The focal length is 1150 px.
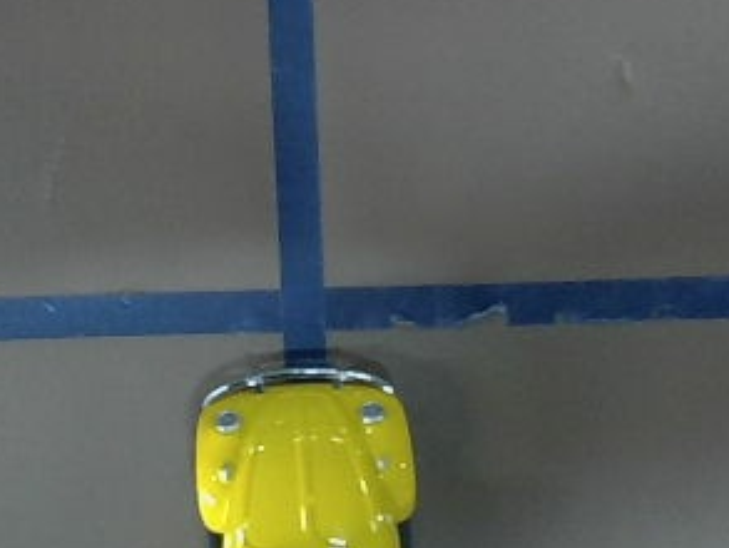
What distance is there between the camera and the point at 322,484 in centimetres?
23.6

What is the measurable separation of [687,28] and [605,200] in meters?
0.04

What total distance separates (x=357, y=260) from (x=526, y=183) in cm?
4.1

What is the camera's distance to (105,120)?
0.25m

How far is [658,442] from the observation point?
270 millimetres

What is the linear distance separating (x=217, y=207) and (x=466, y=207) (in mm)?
55

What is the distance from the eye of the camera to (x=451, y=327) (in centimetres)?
26.2

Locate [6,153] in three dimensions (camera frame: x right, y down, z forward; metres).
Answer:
(-0.078, -0.026, 0.248)

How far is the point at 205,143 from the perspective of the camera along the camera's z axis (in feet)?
0.82

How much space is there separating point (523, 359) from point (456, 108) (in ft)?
0.19

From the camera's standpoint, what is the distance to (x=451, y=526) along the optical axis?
270mm

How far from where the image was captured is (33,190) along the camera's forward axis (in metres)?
0.25

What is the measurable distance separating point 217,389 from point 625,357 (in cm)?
9.2

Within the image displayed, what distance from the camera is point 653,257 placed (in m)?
0.26

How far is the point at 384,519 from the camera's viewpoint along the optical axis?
0.24 m

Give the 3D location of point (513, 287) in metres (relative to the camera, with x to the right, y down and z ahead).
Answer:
(0.033, 0.003, 0.261)

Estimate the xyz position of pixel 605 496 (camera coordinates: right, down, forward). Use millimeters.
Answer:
(55, 51, 271)

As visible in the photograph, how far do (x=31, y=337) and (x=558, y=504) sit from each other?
12.7 centimetres
